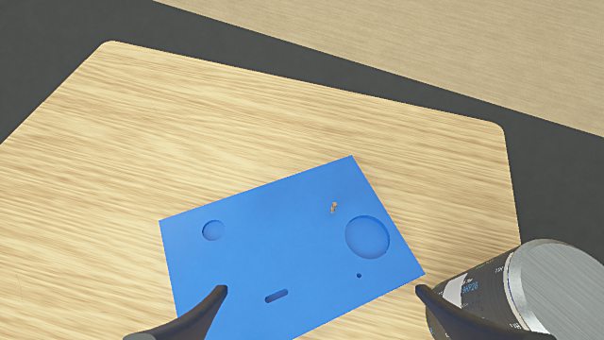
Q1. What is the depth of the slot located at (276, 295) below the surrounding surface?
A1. 0.007 meters.

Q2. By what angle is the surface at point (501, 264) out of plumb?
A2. 1 degree.

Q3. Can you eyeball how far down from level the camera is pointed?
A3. 58 degrees.

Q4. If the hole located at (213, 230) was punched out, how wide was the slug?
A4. 0.021 meters.

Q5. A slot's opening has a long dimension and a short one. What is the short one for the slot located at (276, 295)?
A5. 0.006 meters.

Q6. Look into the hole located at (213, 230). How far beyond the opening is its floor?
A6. 0.005 meters.

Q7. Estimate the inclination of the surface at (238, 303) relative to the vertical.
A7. 90 degrees.

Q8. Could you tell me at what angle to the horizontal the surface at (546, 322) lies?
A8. 1 degree.

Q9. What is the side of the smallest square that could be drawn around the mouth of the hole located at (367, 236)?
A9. 0.044 meters.

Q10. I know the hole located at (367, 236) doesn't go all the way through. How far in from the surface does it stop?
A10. 0.007 meters.

